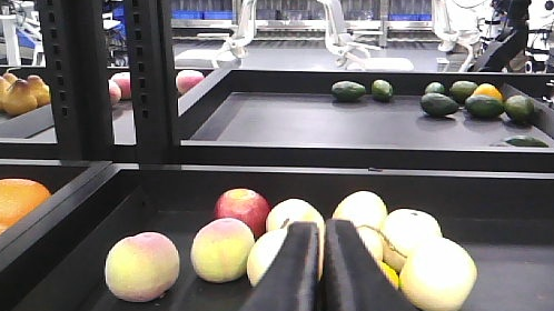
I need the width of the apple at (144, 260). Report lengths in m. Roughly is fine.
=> 0.08
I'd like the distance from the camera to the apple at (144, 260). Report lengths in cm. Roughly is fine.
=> 61
